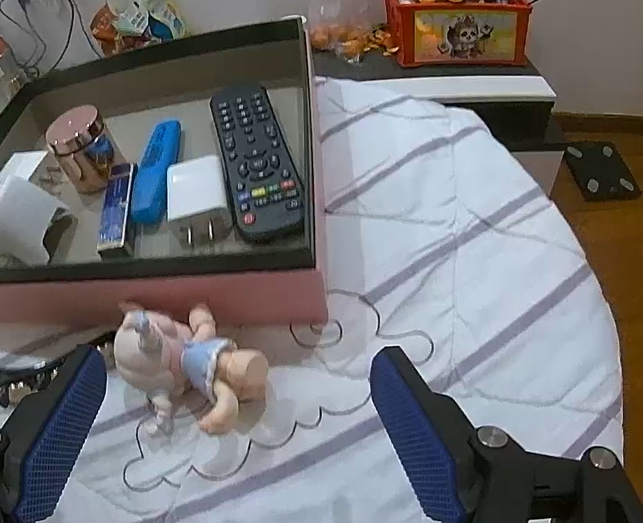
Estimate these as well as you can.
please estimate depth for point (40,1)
approximately 84.7 centimeters
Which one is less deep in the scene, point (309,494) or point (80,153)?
point (309,494)
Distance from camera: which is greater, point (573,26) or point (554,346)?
point (573,26)
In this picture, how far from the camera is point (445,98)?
approximately 83.3 centimeters
